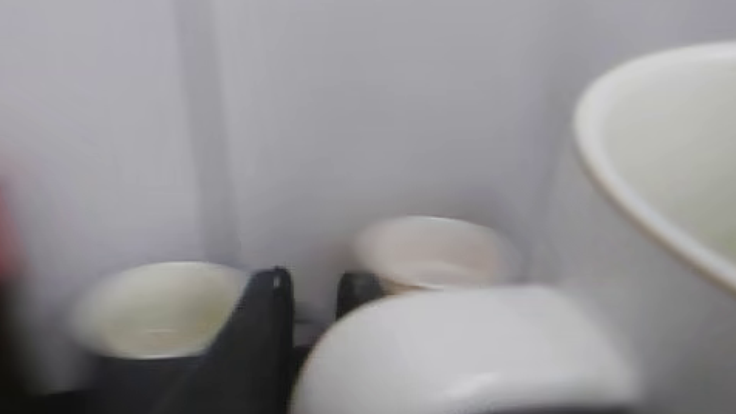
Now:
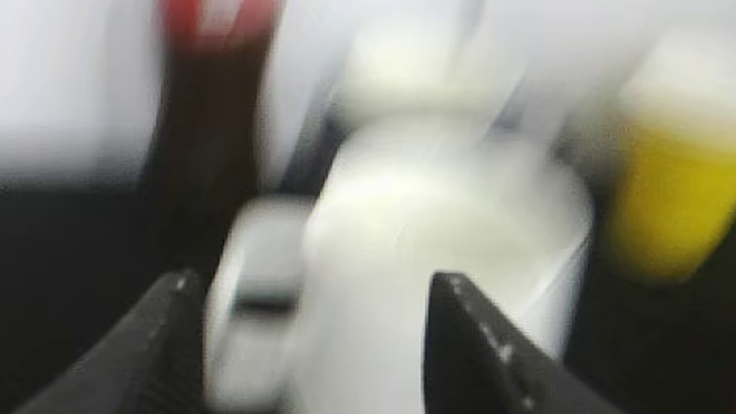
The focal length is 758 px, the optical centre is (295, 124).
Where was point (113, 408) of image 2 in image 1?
on the gripper
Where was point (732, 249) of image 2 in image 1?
out of view
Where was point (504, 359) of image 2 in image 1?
on the gripper
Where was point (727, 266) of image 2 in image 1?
out of view
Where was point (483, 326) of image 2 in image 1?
on the gripper
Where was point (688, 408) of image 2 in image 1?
out of view
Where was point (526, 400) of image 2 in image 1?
on the gripper
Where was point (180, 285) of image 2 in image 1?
on the gripper
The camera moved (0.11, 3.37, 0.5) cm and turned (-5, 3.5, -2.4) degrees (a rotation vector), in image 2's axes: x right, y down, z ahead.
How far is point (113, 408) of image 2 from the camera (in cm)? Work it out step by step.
Match in image 1: it moves with the camera, so can't triangulate
Depth ≈ 7.9 cm
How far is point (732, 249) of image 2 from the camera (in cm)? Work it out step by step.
Match in image 1: out of view, so can't triangulate
Depth ≈ 40.1 cm
